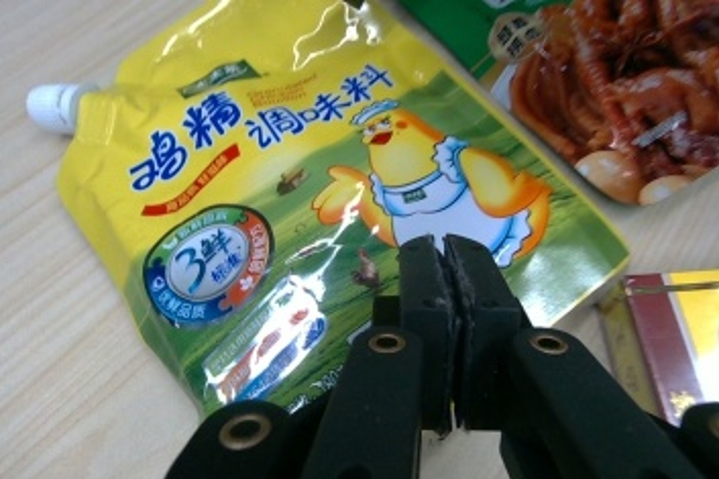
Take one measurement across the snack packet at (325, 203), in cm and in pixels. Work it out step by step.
True size ~ 14.4 cm
Endpoints: (149, 345), (470, 88)
Size in pixels = sqrt((470 - 149)**2 + (345 - 88)**2) = 411 px
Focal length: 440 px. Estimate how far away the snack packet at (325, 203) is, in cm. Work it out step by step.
Depth = focal length * true size / size in pixels = 440 * 14.4 / 411 = 15.4 cm
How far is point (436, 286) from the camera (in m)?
0.083
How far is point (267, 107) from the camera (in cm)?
16.6
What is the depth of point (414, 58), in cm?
18.2
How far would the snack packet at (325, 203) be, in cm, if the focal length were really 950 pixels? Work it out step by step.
Depth = focal length * true size / size in pixels = 950 * 14.4 / 411 = 33.3 cm
